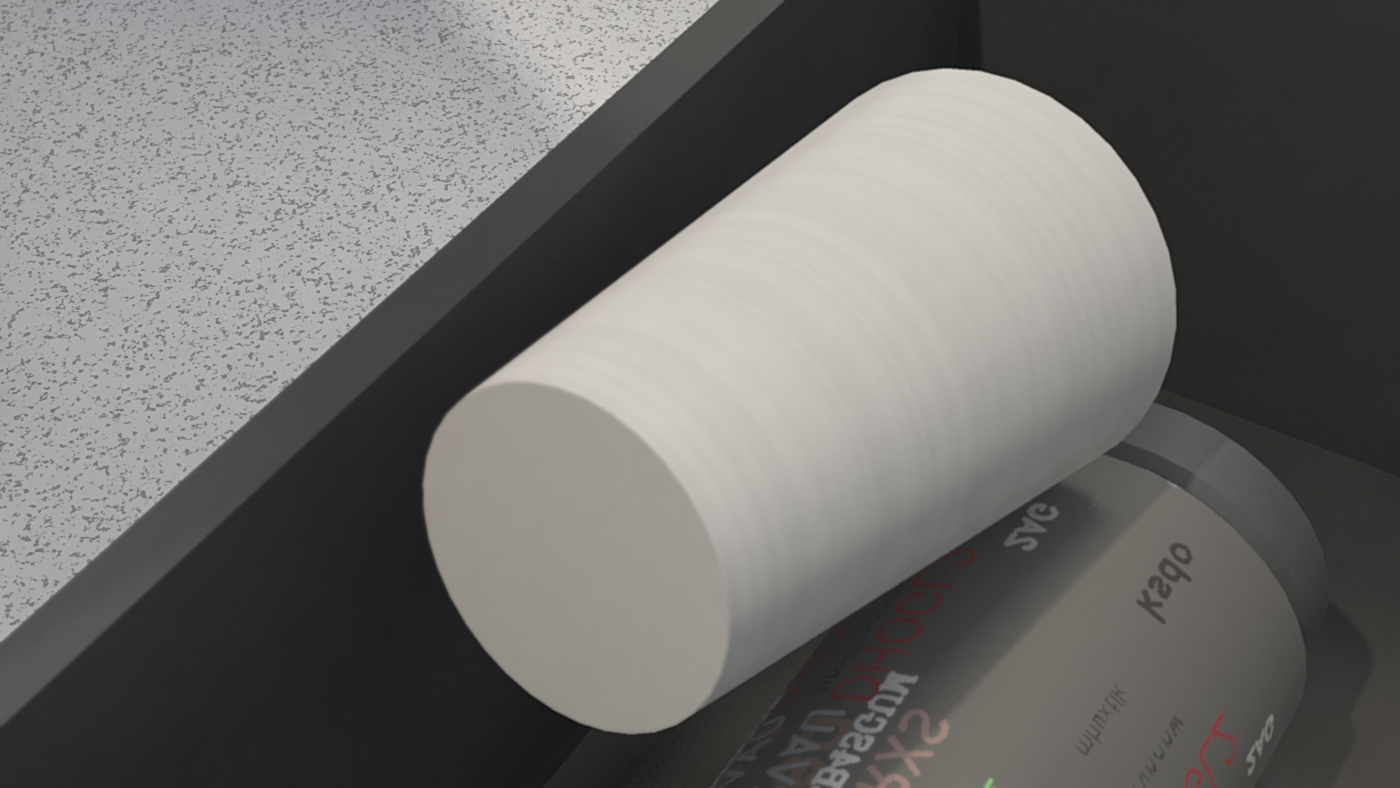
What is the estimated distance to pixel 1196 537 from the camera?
0.326 metres

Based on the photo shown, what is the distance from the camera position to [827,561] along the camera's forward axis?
0.836 feet

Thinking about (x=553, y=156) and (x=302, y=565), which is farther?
(x=553, y=156)

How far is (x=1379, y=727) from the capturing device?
38.0 cm

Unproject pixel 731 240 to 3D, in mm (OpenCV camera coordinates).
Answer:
(4, -20, 273)

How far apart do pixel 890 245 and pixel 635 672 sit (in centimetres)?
6.5

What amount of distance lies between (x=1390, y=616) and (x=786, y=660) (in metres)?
0.115

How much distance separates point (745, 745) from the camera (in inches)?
12.47

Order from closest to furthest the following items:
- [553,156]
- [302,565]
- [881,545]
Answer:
1. [881,545]
2. [302,565]
3. [553,156]

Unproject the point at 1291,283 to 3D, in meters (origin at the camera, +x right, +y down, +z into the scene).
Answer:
(0.116, -0.022, 0.412)

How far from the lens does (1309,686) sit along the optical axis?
0.388m

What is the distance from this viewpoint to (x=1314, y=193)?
39.6cm

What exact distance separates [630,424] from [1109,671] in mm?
102

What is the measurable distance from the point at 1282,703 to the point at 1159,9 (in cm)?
13.4

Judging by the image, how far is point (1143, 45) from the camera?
39.7 cm

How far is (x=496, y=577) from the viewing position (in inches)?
10.38

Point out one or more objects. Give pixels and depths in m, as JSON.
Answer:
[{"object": "cup", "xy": [803, 399], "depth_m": 0.253}]

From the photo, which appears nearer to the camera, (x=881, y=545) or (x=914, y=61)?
(x=881, y=545)
